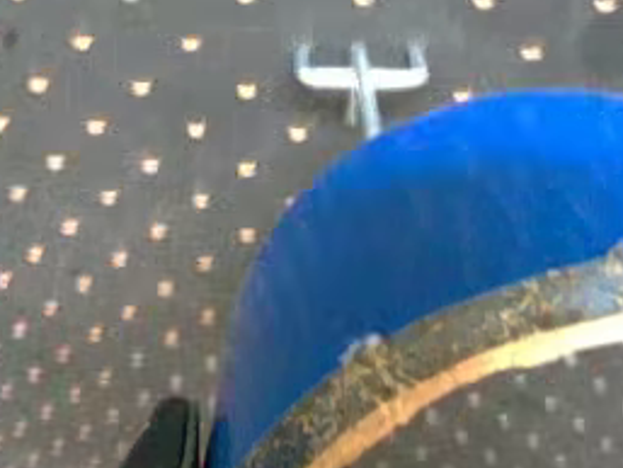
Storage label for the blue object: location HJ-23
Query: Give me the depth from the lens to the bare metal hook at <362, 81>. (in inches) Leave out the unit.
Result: 7.2
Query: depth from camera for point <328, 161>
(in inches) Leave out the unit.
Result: 8.1
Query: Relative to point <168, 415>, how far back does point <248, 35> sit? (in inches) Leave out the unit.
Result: 3.5
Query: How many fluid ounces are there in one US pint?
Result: 16 US fluid ounces
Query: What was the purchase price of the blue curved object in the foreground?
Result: The price cannot be determined from the photo.
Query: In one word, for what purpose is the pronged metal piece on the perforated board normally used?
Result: Hanging
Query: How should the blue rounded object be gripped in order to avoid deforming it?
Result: Gently, with even pressure.
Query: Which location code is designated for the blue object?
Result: Location HJ-23
